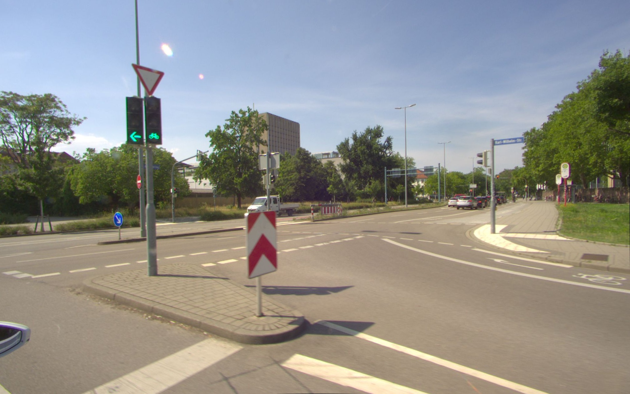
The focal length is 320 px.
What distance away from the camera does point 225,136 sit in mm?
45726

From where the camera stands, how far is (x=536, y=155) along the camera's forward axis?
53211 millimetres

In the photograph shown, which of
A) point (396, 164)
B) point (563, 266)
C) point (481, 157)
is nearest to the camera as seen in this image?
point (563, 266)

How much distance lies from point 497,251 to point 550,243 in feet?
7.25

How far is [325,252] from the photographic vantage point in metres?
9.21

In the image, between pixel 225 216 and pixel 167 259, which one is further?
pixel 225 216

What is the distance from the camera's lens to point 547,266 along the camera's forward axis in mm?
7691

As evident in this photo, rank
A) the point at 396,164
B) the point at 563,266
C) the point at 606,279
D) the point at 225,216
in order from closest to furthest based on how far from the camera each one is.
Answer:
the point at 606,279 < the point at 563,266 < the point at 225,216 < the point at 396,164

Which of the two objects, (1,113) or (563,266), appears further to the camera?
(1,113)

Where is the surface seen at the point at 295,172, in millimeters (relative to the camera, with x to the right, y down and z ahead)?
(-3842, -5780, 62944)

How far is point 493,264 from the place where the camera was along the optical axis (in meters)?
7.91

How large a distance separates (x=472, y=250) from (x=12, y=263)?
1264cm

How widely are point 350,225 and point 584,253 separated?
10.7 meters

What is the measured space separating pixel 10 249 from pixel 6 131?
47.5 meters

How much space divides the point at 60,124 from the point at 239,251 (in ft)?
160

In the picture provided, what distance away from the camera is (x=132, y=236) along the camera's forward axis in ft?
55.2

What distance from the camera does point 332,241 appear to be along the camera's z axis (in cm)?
1124

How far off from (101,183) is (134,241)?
21521mm

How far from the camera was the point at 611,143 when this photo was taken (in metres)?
37.9

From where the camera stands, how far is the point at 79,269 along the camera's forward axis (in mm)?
7334

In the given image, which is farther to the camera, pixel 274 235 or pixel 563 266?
pixel 563 266

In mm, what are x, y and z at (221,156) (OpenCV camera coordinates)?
(-13371, -6335, 45909)

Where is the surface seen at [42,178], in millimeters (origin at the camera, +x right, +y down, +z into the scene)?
(-19003, -1643, 22392)
